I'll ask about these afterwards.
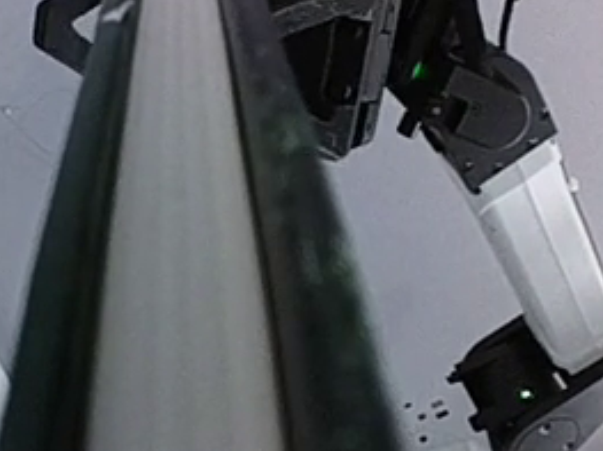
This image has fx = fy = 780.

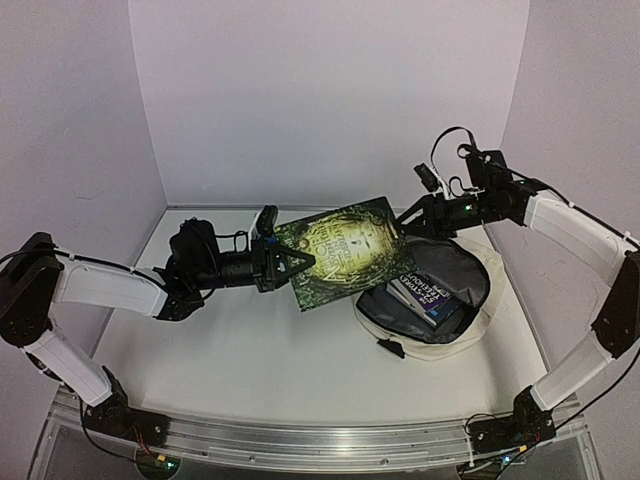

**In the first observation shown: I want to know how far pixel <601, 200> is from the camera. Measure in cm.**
about 70.2 centimetres

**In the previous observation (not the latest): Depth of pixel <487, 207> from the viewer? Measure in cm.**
about 41.6 centimetres

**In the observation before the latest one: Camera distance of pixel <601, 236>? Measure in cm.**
about 71.2 centimetres

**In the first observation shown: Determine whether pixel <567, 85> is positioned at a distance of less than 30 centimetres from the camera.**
no

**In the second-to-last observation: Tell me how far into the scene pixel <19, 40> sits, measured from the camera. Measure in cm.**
about 62.8 centimetres

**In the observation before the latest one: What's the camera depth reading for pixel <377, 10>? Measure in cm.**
about 26.8 centimetres

